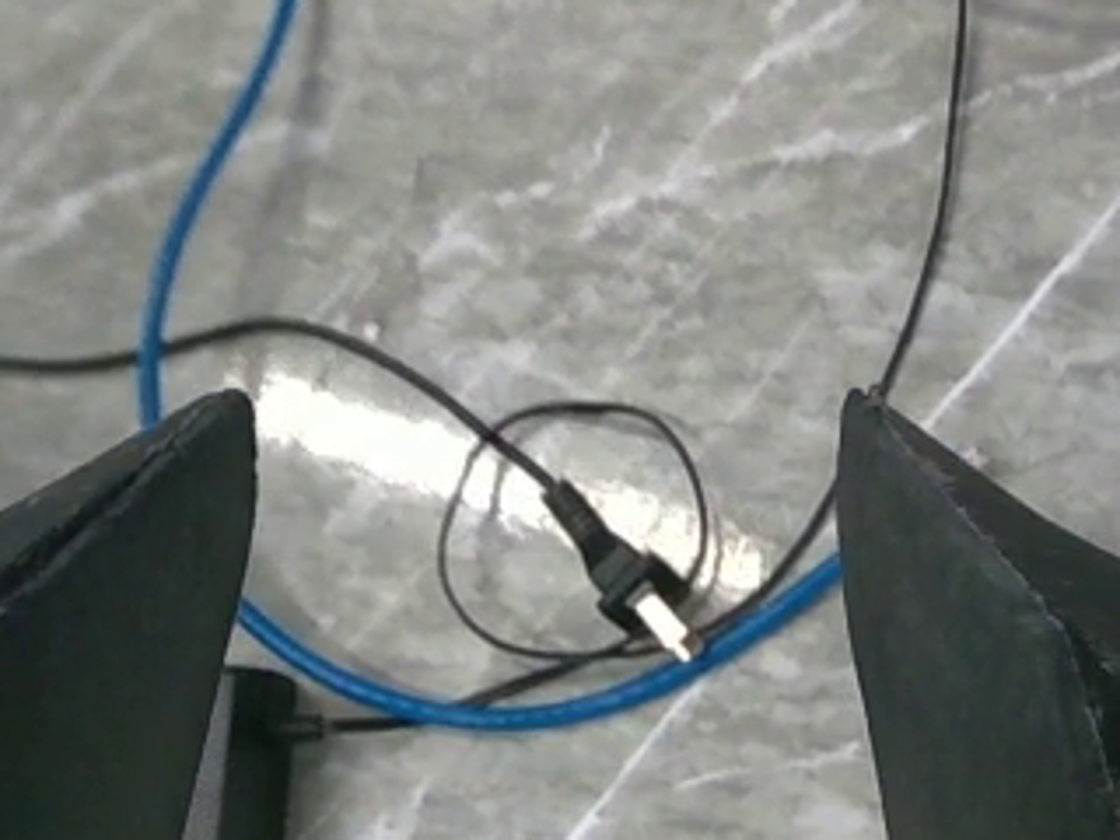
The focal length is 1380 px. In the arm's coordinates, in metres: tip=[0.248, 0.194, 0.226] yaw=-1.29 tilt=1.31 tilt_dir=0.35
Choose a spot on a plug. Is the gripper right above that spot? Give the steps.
Plug: at (642, 593)
Spot straight below the gripper: (796, 690)
Gap right in the image ≈ -0.034 m
Gap up in the image ≈ 0.022 m
Image right, in the arm's axes = (cos(yaw), sin(yaw)) = (cos(-1.29), sin(-1.29)) = (0.277, -0.961)
Image up, in the arm's axes = (-sin(yaw), cos(yaw)) = (0.961, 0.277)
Move = gap right · image right + gap up · image up = -0.034 · (0.277, -0.961) + 0.022 · (0.961, 0.277) = (0.012, 0.039) m
New position = tip + move = (0.248, 0.194) + (0.012, 0.039) = (0.260, 0.233) m
Distance to move = √(0.012² + 0.039²) = 0.041 m
Lined up (within 0.02 m)? 0.041 ≥ 0.02, so no
